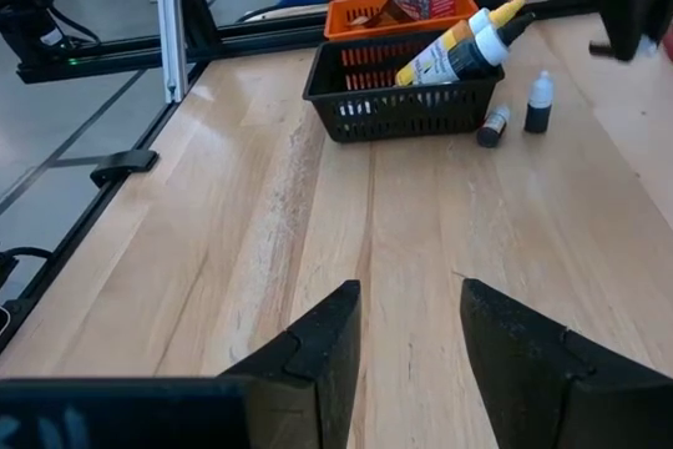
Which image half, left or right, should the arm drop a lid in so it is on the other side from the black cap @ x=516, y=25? left
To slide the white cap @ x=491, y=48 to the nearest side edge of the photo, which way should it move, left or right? right
